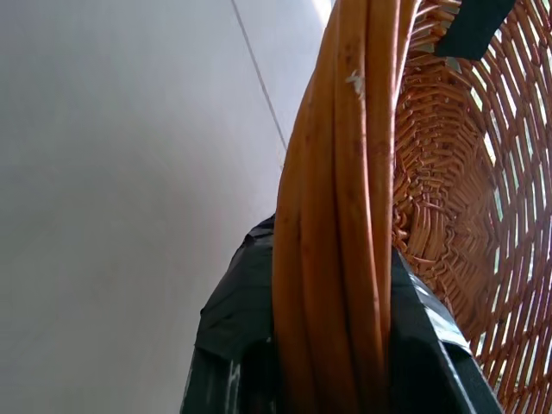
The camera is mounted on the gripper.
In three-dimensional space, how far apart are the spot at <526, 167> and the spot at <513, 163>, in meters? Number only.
0.007

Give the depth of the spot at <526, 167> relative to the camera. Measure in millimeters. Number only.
192

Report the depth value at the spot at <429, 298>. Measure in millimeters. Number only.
62

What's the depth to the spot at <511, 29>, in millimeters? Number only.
166

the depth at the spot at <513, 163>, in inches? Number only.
7.7

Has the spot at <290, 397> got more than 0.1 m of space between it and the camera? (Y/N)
N

